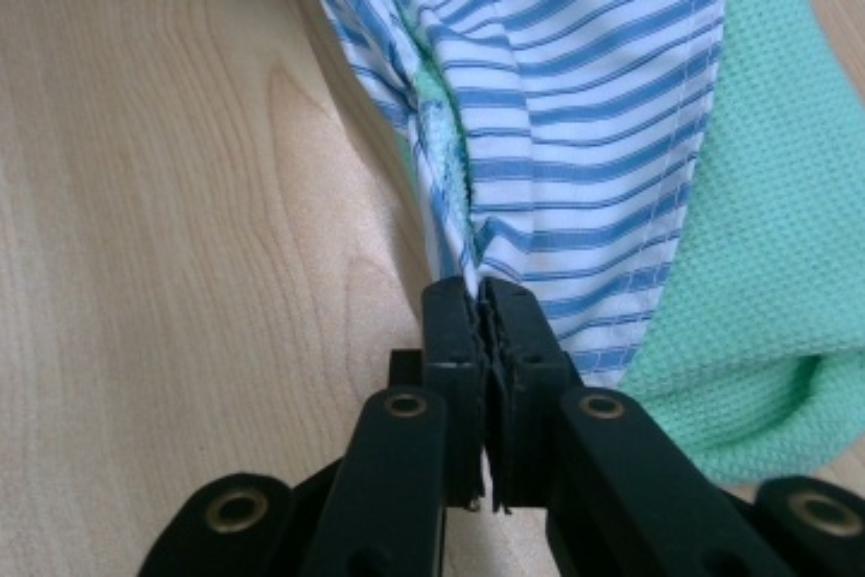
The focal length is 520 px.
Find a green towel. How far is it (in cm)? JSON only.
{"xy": [791, 342], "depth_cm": 12.4}
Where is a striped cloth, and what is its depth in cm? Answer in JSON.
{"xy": [541, 97], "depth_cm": 12.5}
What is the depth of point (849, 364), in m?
0.129
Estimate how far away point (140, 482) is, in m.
0.107
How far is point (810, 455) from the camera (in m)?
0.126
